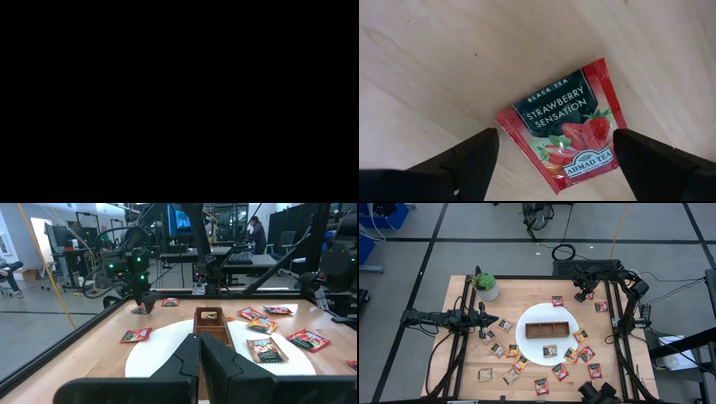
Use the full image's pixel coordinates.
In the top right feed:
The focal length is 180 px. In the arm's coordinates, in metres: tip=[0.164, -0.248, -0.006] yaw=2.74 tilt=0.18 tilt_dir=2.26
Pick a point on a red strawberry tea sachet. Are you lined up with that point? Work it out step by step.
Red strawberry tea sachet: pixel (565, 128)
Spot straight below the gripper: (555, 130)
Gap right in the picture ~ 0.006 m
Gap up in the picture ~ 0.001 m
Picture right, in the arm's axes = (cos(yaw), sin(yaw)) = (cos(2.74), sin(2.74)) = (-0.920, 0.391)
Picture up, in the arm's axes = (-sin(yaw), cos(yaw)) = (-0.391, -0.920)
Move = gap right * picture right + gap up * picture up = 0.006 * (-0.920, 0.391) + 0.001 * (-0.391, -0.920) = (-0.006, 0.001) m
Target = tip + move = (0.164, -0.248) + (-0.006, 0.001) = (0.158, -0.247) m
Length of the move = sqrt((-0.006)**2 + 0.001**2) = 0.006 m
Lined up (within 0.02 m)? 0.006 < 0.02, so yes
